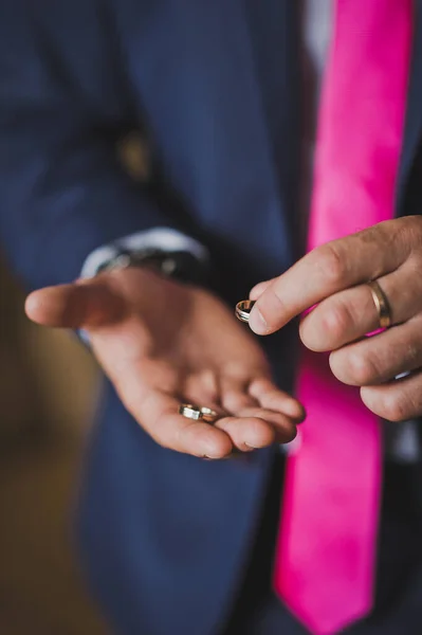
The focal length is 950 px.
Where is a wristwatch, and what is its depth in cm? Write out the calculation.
Location: (160, 264)
Edges: (102, 262), (206, 269)
Apparent size = √((206 − 102)² + (269 − 262)²) = 104 px
Actual size ≈ 6.9 cm
Distance from the camera = focal length × actual size ÷ apparent size = 950 × 6.9 ÷ 104 = 63.0 cm
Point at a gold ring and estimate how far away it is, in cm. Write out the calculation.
Location: (381, 304)
Edges: (373, 280), (388, 327)
Apparent size = √((388 − 373)² + (327 − 280)²) = 49 px
Actual size ≈ 2.2 cm
Distance from the camera = focal length × actual size ÷ apparent size = 950 × 2.2 ÷ 49 = 42.7 cm
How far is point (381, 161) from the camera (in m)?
0.46
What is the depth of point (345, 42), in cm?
47.4
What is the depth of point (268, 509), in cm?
65.2
